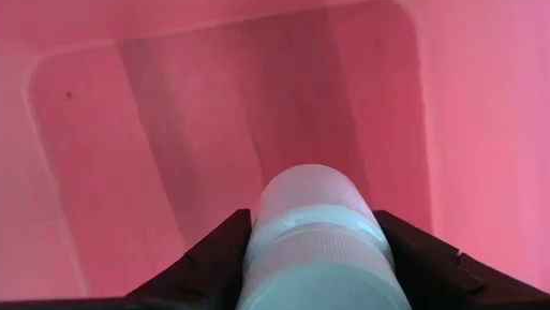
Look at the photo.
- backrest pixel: Backrest not visible
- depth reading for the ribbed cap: 3 inches
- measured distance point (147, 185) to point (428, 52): 5 inches
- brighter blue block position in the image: Not in the image
